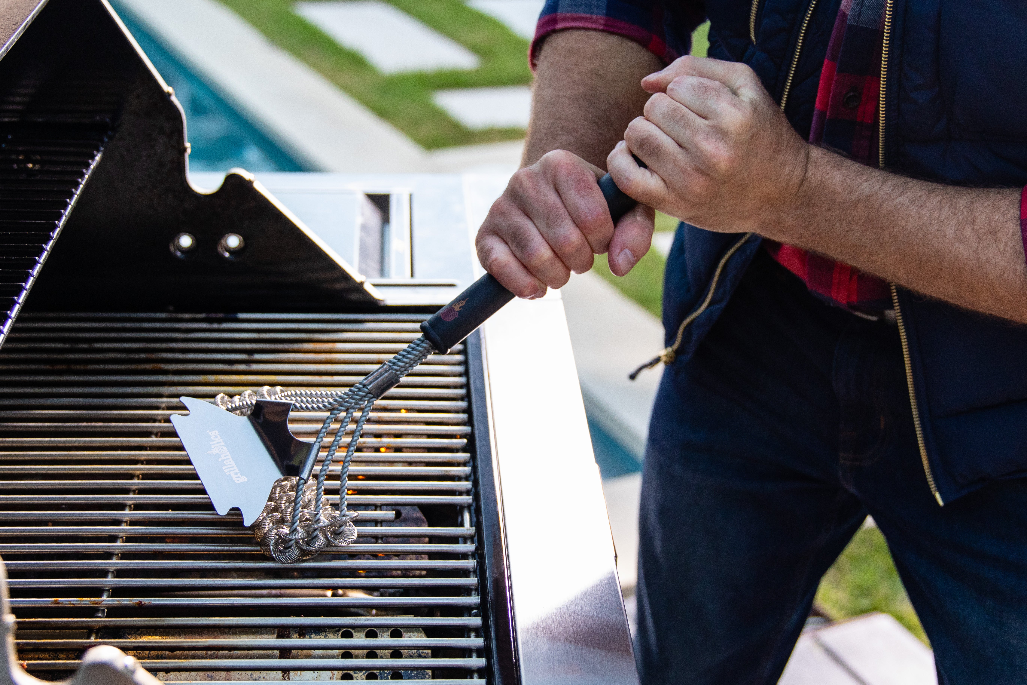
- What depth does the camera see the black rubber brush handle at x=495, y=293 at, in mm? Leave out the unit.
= 882
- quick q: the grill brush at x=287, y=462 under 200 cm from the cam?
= yes
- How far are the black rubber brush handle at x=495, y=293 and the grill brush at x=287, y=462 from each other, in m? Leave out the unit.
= 0.190
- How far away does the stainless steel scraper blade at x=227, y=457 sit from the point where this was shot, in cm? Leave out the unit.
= 85.5
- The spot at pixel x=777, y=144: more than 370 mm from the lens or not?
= yes
